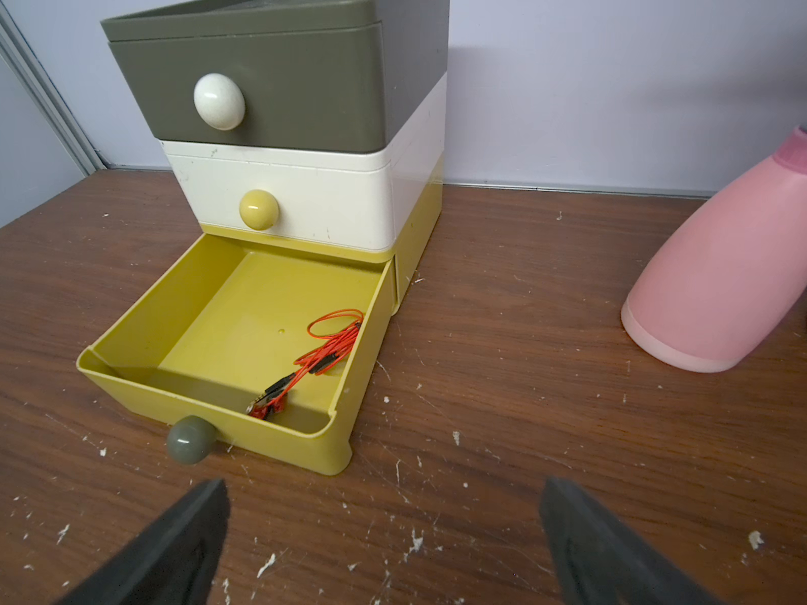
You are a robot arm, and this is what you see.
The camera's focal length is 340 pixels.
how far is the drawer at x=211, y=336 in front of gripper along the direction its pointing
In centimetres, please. about 21.6 cm
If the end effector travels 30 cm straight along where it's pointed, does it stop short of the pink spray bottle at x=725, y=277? no
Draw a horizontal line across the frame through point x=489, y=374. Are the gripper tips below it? yes
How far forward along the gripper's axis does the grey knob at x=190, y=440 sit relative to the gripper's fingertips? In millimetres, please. about 98 mm
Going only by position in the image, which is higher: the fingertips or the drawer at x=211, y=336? the drawer at x=211, y=336
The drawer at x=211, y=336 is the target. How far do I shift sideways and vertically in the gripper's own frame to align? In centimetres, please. 15.6 cm to the left, 8.3 cm down
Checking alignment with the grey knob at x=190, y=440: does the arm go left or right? left
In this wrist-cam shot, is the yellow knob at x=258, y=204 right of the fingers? no
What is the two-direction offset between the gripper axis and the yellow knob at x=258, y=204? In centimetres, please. 8.8 cm to the left, 3.7 cm up
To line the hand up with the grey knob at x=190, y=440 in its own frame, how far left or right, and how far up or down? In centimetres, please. 11.9 cm to the left, 8.4 cm down
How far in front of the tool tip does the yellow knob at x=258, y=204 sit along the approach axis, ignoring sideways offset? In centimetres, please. about 20.0 cm
